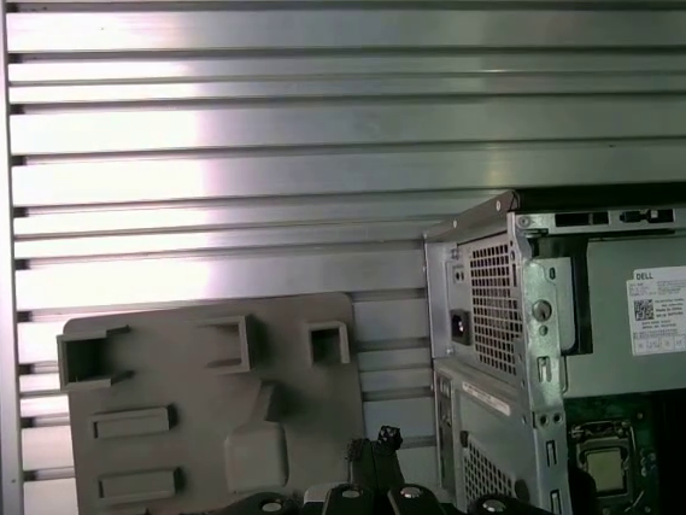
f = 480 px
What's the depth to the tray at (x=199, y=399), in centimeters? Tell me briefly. The tray at (x=199, y=399) has a depth from the camera of 35.6cm.
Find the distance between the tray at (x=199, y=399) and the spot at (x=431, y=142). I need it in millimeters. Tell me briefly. The distance separating the tray at (x=199, y=399) and the spot at (x=431, y=142) is roughly 273mm.
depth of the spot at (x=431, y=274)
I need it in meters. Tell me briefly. Measured from the camera, the spot at (x=431, y=274) is 0.376m away.
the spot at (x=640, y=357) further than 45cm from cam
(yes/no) No.
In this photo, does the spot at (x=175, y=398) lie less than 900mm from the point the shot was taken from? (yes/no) Yes.
